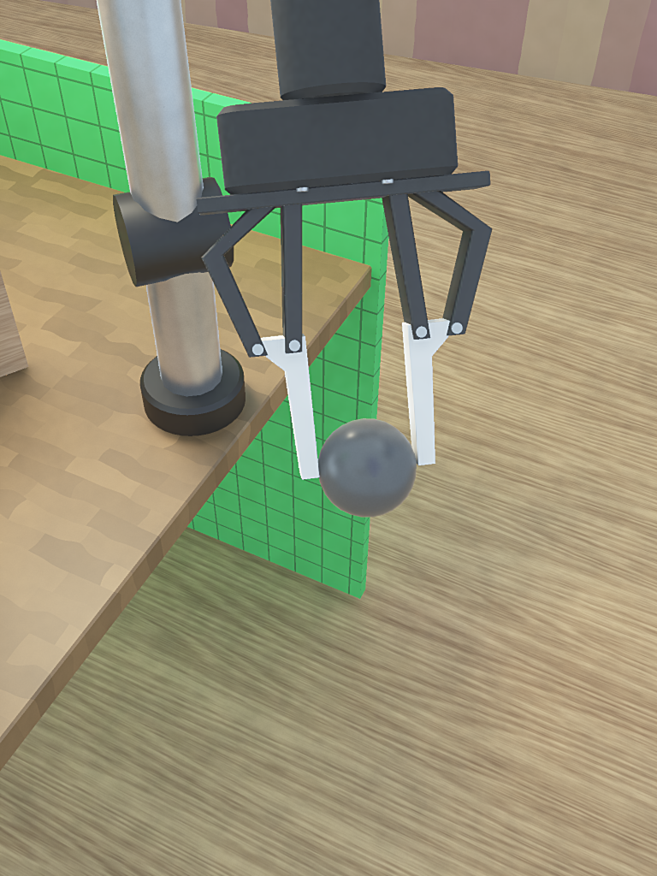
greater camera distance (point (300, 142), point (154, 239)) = Point (154, 239).
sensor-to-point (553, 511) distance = 1.636 m.
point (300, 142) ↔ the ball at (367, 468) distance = 0.131 m.
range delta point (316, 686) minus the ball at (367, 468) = 1.014 m.
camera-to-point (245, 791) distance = 1.288 m.
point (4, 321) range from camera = 0.873 m.
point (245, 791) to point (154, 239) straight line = 0.856 m.
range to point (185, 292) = 0.765 m.
